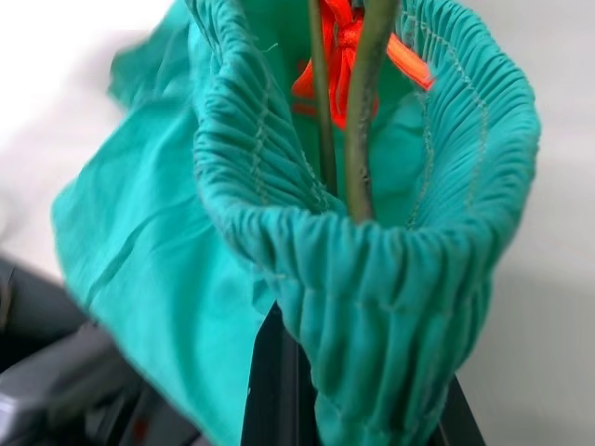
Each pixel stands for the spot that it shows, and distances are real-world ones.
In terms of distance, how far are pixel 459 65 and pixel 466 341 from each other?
0.066m

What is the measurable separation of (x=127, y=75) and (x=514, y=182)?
261 mm

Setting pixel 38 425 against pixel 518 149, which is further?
pixel 38 425

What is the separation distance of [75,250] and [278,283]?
0.612 ft

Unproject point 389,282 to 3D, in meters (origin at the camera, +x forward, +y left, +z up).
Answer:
(0.056, -0.014, -0.009)

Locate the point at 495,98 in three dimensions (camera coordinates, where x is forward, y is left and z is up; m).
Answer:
(0.079, -0.043, 0.027)

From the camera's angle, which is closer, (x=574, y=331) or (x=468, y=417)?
(x=468, y=417)

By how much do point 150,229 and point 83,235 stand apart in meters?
0.051

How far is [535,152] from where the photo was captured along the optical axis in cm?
6.7

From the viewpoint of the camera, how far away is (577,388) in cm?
15.4

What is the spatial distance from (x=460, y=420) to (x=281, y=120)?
6.5cm

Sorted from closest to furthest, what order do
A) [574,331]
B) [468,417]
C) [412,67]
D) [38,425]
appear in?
[468,417] → [412,67] → [574,331] → [38,425]

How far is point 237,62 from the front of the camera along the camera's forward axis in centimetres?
7.4

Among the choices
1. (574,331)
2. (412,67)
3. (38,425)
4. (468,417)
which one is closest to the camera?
(468,417)

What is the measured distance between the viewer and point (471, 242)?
60 mm

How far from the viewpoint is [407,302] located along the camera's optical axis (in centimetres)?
5.7

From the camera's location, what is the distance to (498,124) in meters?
0.074

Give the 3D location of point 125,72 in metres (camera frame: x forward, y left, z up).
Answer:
(0.254, 0.120, 0.106)

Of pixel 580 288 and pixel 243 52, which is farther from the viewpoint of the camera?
pixel 580 288

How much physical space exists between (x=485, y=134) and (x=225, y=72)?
0.055 meters

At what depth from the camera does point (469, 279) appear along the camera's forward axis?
60mm

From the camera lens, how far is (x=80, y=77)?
31.8cm

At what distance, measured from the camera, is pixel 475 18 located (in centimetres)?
9.2
